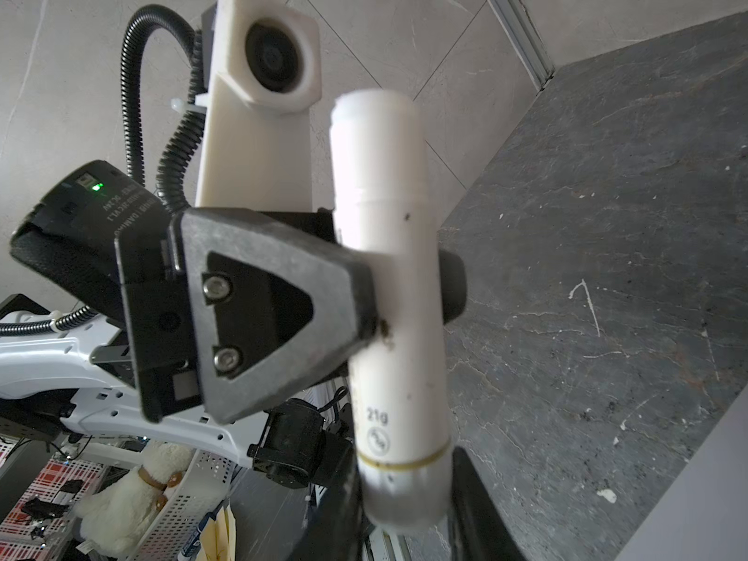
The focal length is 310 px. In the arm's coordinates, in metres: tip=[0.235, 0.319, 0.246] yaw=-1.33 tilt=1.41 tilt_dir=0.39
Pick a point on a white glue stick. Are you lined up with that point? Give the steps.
White glue stick: at (392, 291)
Spot straight below the gripper: below the image
Error right in the image ≈ 0.034 m
Error up in the image ≈ 0.009 m
Image right, in the arm's axes = (cos(yaw), sin(yaw)) = (cos(-1.33), sin(-1.33)) = (0.238, -0.971)
Image up, in the arm's axes = (-sin(yaw), cos(yaw)) = (0.971, 0.238)
Move = error right * image right + error up * image up = 0.034 * (0.238, -0.971) + 0.009 * (0.971, 0.238) = (0.017, -0.031) m
New position = tip + move = (0.235, 0.319) + (0.017, -0.031) = (0.252, 0.288) m
Length of the move = sqrt(0.017^2 + (-0.031)^2) = 0.035 m
Lined up (within 0.02 m)? 0.035 >= 0.02, so no
